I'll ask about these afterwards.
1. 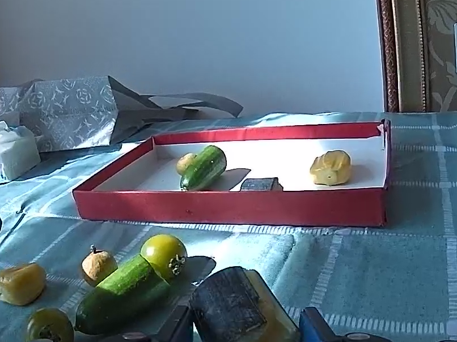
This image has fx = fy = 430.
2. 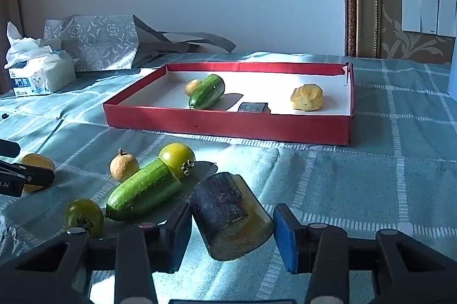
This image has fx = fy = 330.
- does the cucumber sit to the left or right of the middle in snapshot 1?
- left
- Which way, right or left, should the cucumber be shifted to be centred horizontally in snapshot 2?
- right
